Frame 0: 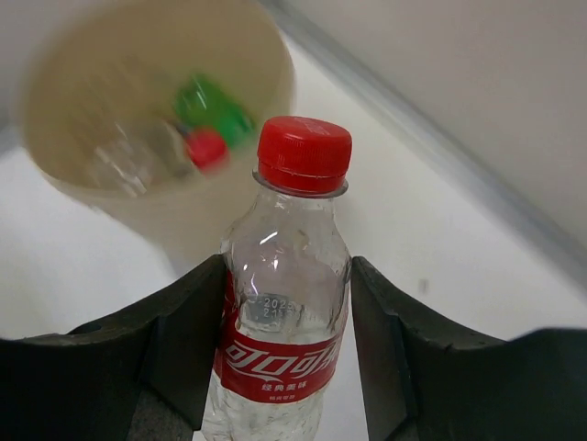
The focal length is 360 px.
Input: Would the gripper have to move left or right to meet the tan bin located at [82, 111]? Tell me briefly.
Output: Going by the photo, left.
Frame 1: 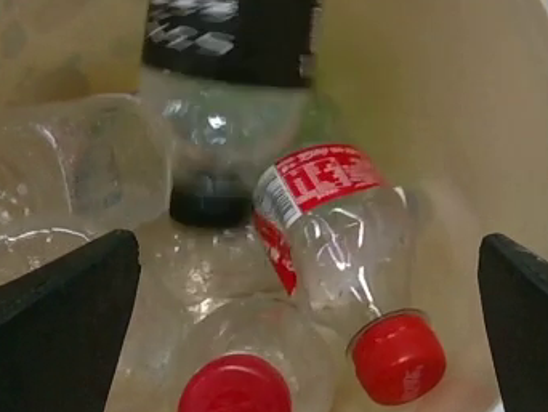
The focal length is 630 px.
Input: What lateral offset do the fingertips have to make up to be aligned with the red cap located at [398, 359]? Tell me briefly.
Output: 2.7 centimetres to the right, roughly.
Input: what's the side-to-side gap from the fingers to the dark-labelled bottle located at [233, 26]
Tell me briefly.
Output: About 3.1 centimetres to the left.
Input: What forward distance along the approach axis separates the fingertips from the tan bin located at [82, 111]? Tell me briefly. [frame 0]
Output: About 24.5 centimetres.
